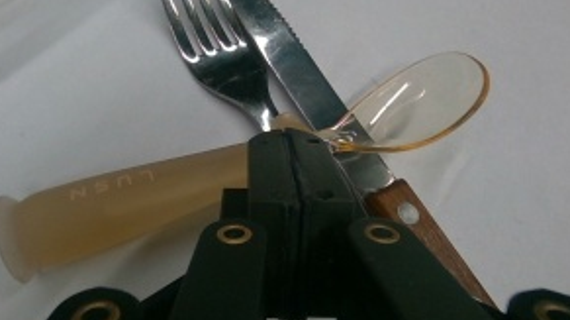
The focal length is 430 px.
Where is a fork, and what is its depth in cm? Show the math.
Location: (222, 59)
Endpoints: (179, 46), (236, 19)
Span in the image = sqrt((236 - 179)**2 + (46 - 19)**2) = 63 px
True span ~ 2.2 cm
Distance from the camera = focal length * true span / span in the image = 430 * 2.2 / 63 = 15.0 cm
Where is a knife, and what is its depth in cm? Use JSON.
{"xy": [386, 193], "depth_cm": 11.5}
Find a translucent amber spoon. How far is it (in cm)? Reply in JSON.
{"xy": [59, 226], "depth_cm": 10.4}
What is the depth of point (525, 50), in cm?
16.0
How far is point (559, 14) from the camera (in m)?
0.17
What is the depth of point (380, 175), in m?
0.12
